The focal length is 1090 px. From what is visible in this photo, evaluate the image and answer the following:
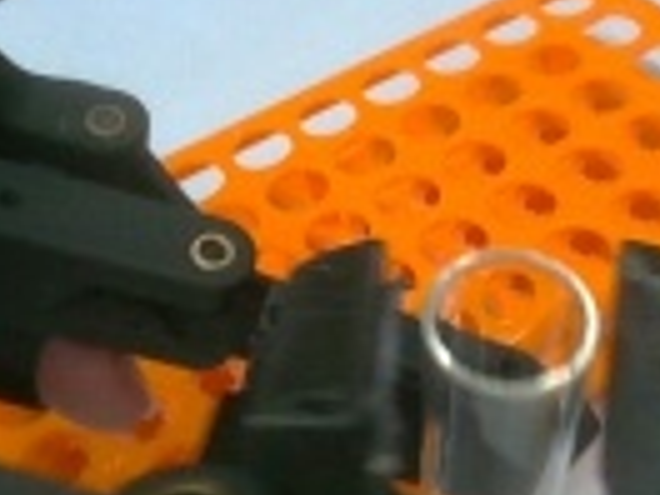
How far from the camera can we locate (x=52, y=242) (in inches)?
5.14

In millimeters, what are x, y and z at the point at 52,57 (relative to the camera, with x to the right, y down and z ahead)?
(-115, -79, 464)

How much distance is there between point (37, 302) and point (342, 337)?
6.4 cm

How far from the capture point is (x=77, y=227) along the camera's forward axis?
0.13 m

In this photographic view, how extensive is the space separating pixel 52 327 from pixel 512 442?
0.234 ft

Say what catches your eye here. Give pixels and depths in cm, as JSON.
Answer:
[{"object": "orange rack", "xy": [587, 157], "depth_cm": 29.8}]

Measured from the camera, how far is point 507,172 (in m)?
0.30

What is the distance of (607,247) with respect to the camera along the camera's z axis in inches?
10.69

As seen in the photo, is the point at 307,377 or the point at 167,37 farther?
the point at 167,37

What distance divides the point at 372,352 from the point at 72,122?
0.07 metres

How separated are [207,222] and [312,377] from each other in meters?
0.06

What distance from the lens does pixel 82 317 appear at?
0.14 meters

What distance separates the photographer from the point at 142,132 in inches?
5.67

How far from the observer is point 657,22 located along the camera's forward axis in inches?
13.02

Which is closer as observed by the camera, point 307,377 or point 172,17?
point 307,377

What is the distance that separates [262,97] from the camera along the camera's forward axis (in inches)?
16.49

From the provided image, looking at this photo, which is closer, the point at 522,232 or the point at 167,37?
the point at 522,232

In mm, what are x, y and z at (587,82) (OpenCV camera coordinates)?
(76, -49, 318)
